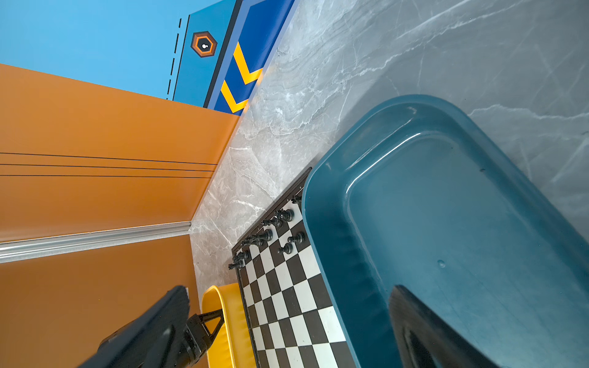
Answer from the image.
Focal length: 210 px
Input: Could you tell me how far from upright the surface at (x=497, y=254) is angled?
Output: ~88 degrees
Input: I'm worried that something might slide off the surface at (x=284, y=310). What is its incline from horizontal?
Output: ~1 degree
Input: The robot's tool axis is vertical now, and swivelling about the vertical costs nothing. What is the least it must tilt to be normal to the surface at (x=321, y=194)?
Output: ~81 degrees
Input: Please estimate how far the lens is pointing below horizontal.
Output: ~40 degrees
